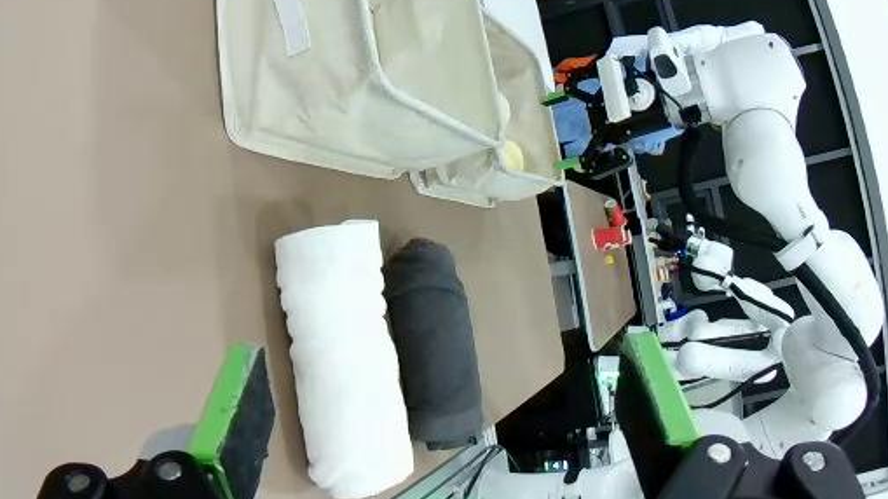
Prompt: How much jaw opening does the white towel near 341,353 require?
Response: 8 centimetres

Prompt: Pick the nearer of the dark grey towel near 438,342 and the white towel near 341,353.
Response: the white towel

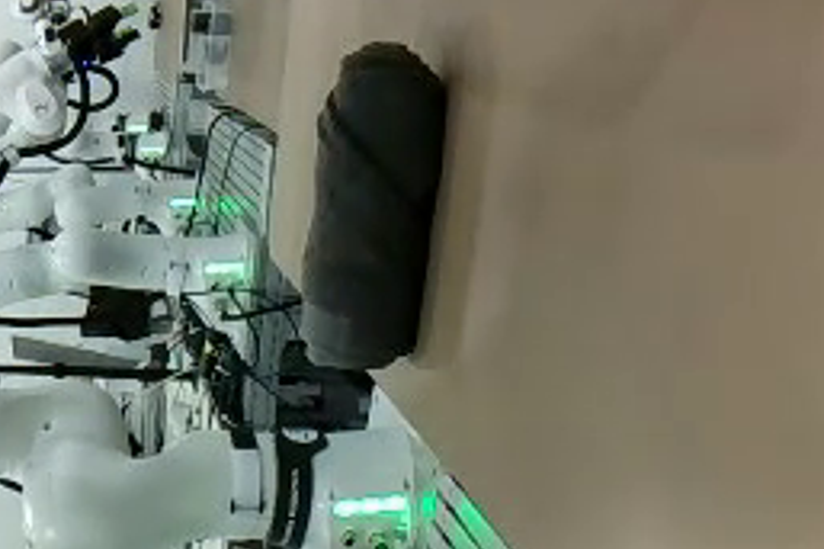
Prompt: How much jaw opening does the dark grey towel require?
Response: 8 centimetres

